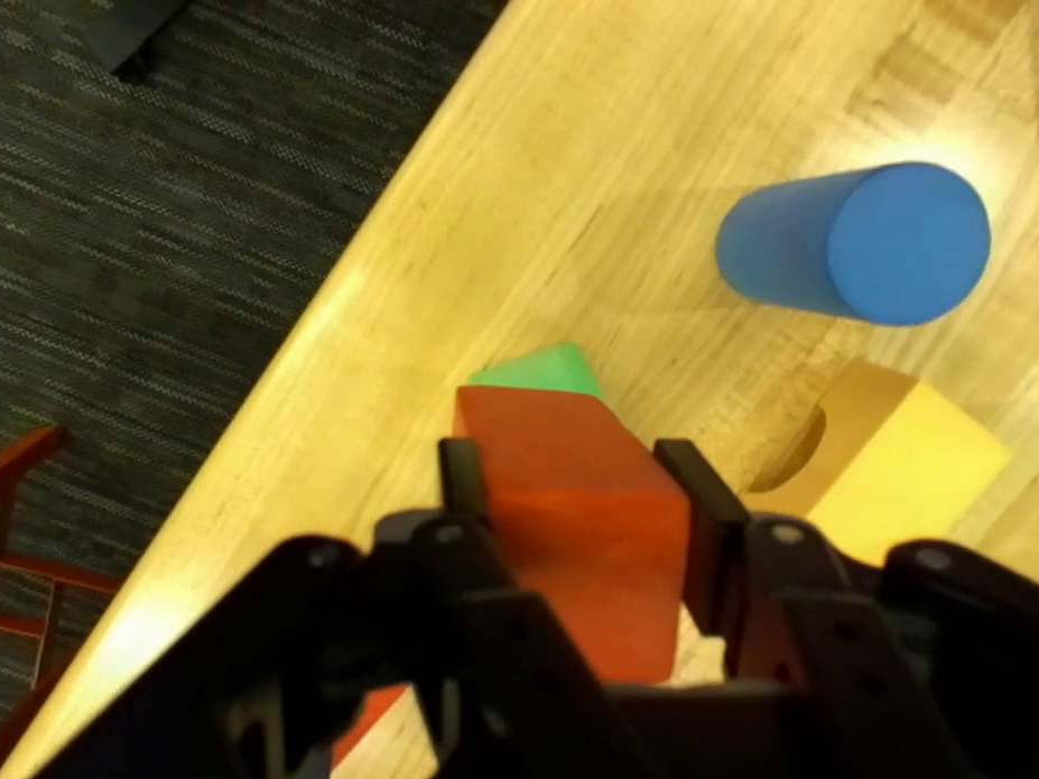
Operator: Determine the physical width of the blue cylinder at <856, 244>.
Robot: 36 millimeters
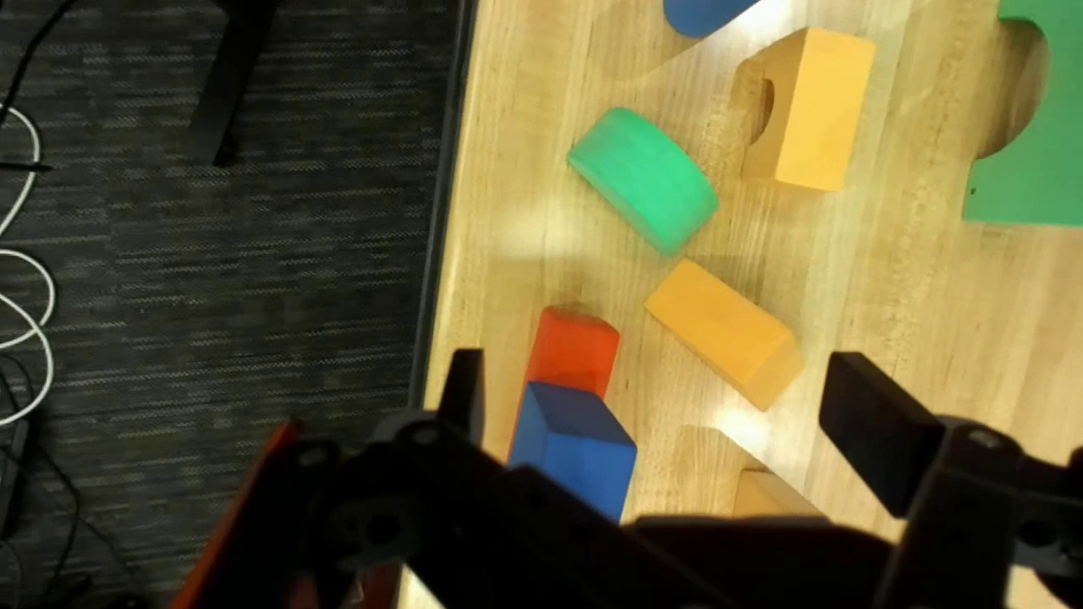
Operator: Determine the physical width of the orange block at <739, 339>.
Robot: 39 millimeters
